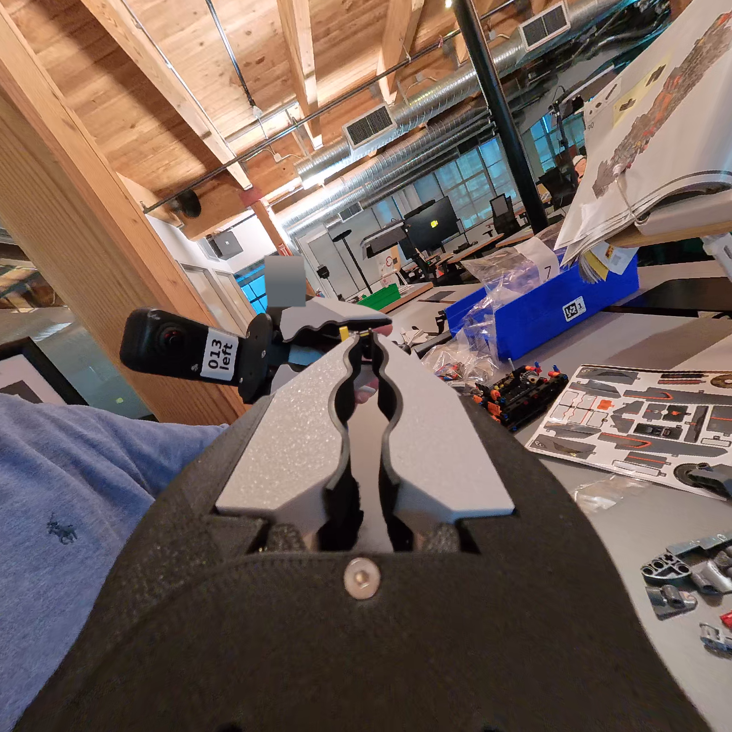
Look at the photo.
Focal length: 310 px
(1) how far apart the surface at (263, 18) and the surface at (176, 255)
A. 531.8 cm
B. 274.7 cm
Solution: B.
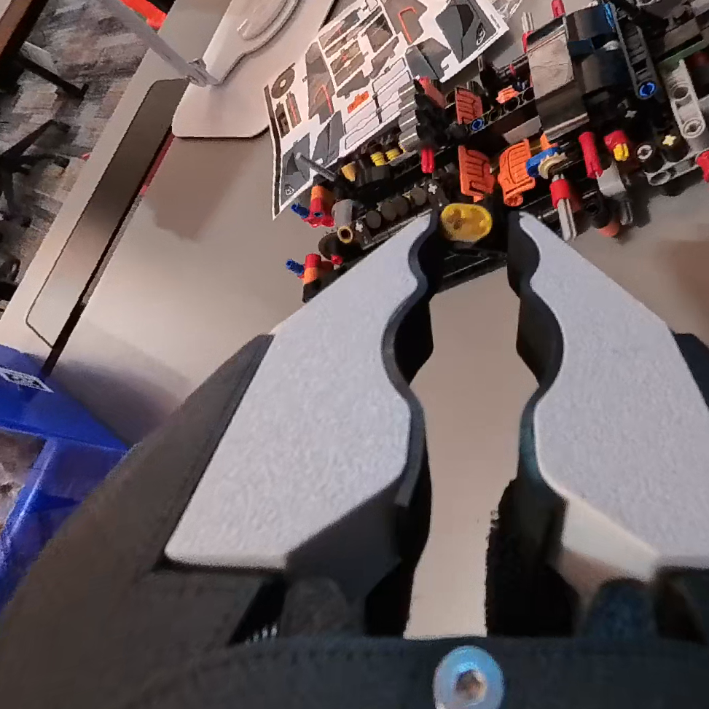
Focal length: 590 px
(2) how far apart the surface at (124, 213) and the surface at (551, 78)
A. 43.0 cm
B. 115.7 cm
C. 70.6 cm
Solution: A.
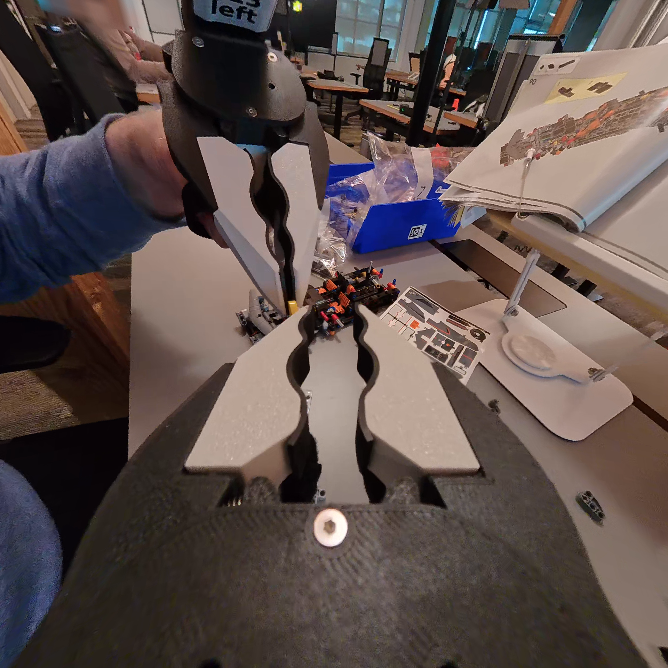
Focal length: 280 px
(3) how far apart the surface at (416, 244) and the surface at (333, 210)
A. 66.2 cm
B. 19.7 cm
C. 36.1 cm
D. 121.3 cm
Solution: B.
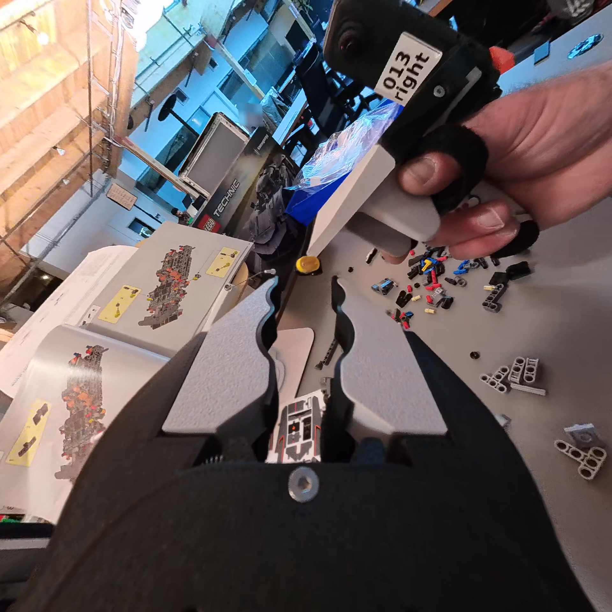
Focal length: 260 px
(4) how far apart the surface at (169, 104) and the surface at (175, 433)
A. 208.6 cm
B. 95.3 cm
C. 456.6 cm
Solution: C.
